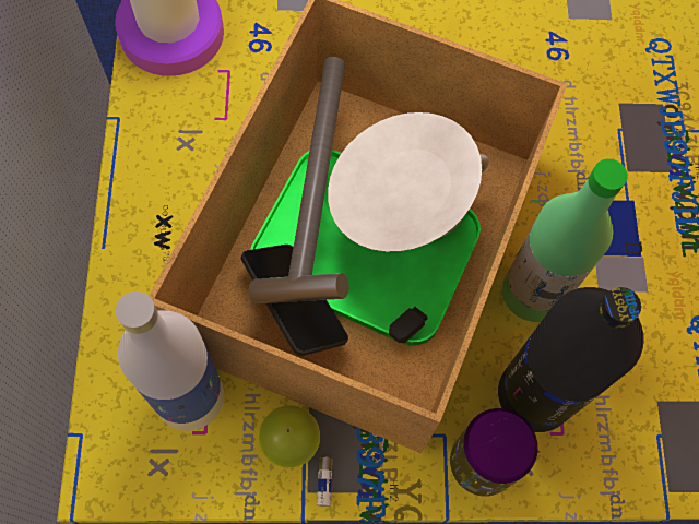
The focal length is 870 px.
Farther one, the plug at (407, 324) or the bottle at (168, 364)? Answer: plug
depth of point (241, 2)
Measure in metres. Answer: 1.174
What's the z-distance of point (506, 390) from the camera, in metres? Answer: 0.940
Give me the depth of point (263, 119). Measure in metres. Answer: 0.959
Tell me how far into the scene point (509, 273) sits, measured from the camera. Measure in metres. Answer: 0.990
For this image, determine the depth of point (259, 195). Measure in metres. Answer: 1.064
